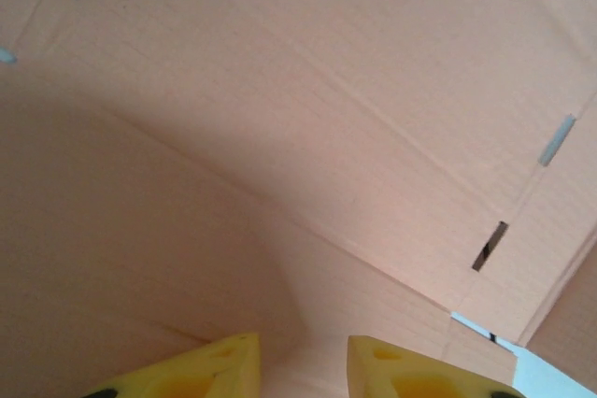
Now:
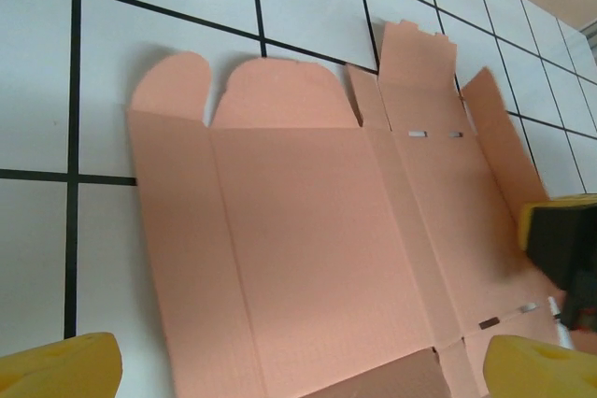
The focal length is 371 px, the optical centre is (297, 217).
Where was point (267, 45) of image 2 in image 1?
out of view
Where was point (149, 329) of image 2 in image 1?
out of view
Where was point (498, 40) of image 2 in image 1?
out of view
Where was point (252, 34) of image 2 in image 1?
out of view
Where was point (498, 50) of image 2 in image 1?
out of view
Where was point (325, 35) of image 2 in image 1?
out of view
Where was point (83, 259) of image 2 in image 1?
out of view
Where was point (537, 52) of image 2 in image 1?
out of view
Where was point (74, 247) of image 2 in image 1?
out of view
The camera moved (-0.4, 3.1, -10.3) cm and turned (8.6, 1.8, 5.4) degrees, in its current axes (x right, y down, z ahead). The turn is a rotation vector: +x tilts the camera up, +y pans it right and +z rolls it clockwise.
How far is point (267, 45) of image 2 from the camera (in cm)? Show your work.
Match in image 1: out of view, so can't triangulate
Estimated depth ≈ 23.1 cm
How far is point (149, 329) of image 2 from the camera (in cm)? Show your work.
Match in image 1: out of view, so can't triangulate
Estimated depth ≈ 15.3 cm
